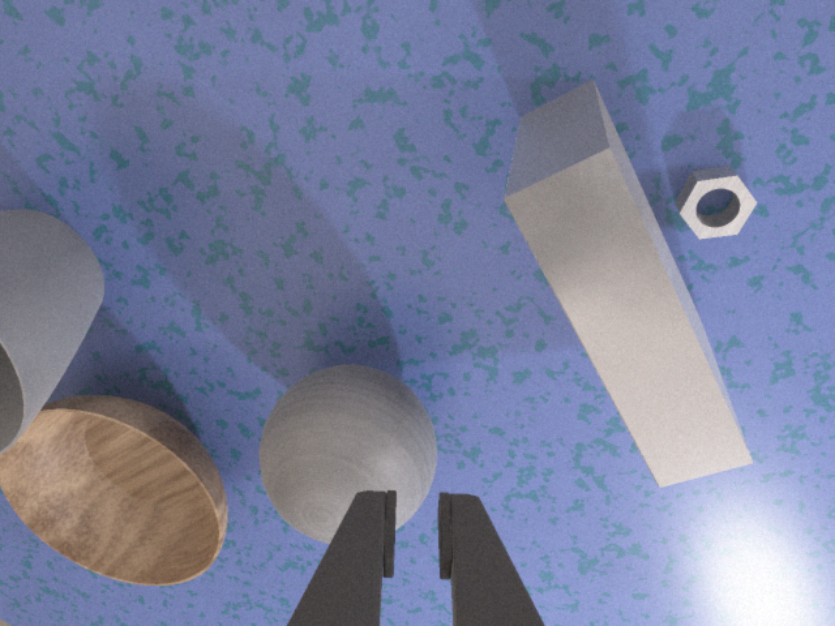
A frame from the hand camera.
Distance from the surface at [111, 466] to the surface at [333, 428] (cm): 16.7
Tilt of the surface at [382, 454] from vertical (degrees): 38
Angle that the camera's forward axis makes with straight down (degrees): 32
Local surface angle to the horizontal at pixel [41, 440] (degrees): 53
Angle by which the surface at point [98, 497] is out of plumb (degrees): 47
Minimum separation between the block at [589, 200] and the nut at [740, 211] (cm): 0.7
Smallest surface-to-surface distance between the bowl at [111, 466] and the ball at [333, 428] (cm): 3.6
